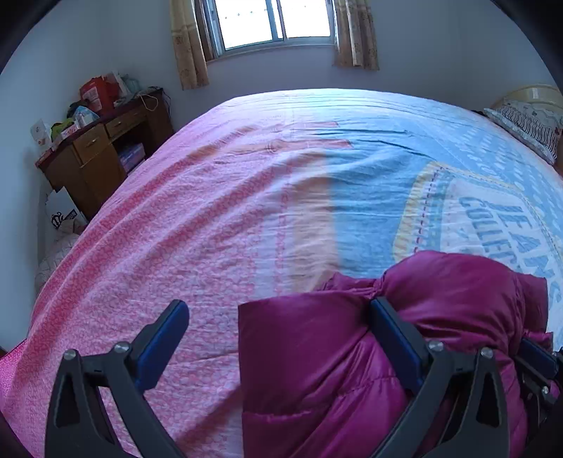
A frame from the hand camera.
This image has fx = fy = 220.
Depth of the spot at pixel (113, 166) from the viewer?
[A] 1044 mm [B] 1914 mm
[A] 1044 mm
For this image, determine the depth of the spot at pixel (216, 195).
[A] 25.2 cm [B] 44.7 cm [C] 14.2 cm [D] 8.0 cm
[A] 25.2 cm
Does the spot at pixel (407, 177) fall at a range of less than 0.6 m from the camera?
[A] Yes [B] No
[A] Yes
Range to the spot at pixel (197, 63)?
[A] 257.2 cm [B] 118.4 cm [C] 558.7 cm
[B] 118.4 cm
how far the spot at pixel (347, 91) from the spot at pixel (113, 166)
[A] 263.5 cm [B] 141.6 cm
[B] 141.6 cm
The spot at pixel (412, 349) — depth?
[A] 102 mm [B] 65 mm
[B] 65 mm
